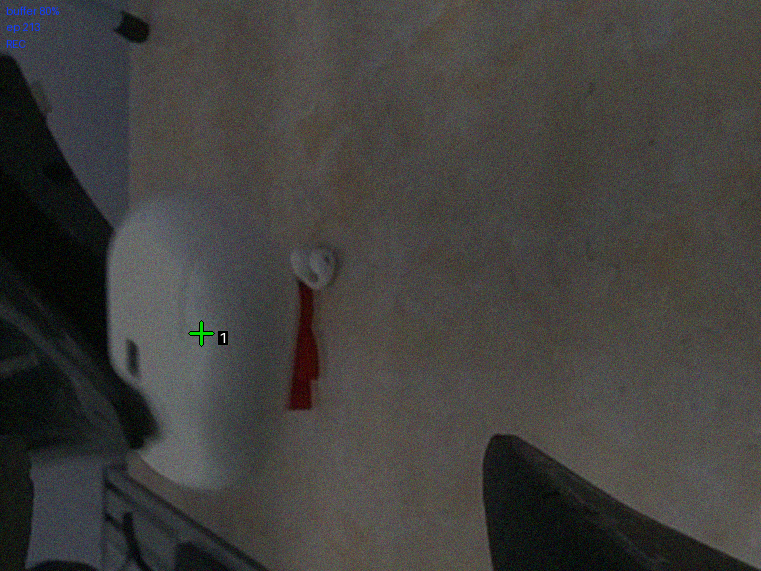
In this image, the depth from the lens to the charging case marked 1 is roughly 6in.
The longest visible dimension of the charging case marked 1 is 2in.
